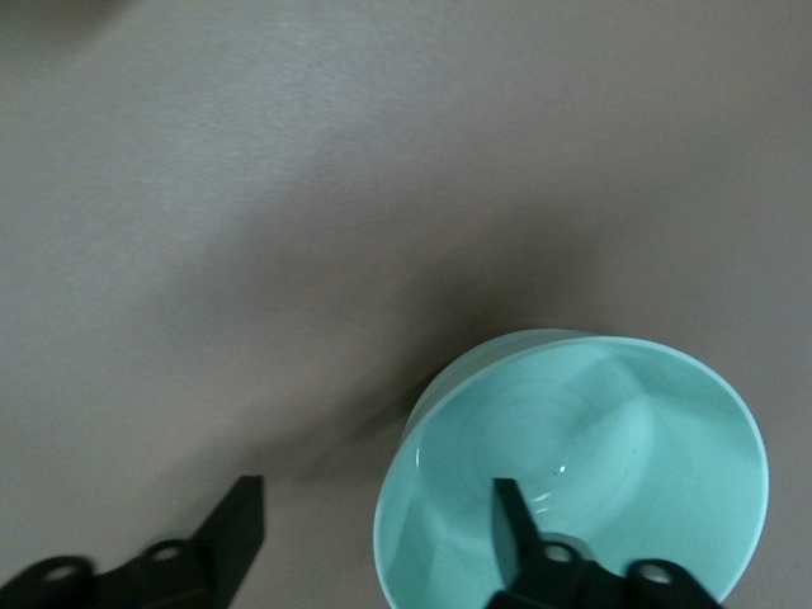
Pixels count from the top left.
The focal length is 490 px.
Relative to my fingers, the bowl located at x=609, y=419 is on my right.
From the hand camera's perspective, the bowl located at x=609, y=419 is offset from the gripper centerline by 2 centimetres up.
